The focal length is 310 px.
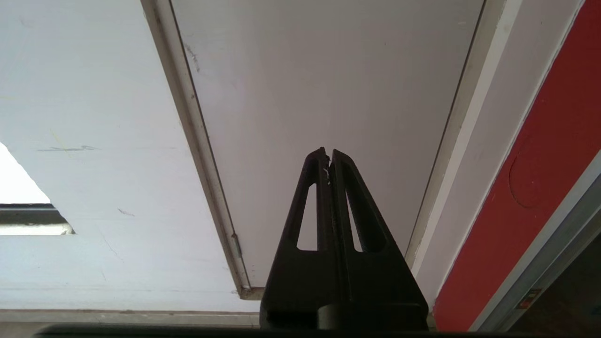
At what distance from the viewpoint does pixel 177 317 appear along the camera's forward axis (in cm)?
113.9

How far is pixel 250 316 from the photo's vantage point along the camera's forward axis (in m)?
1.126
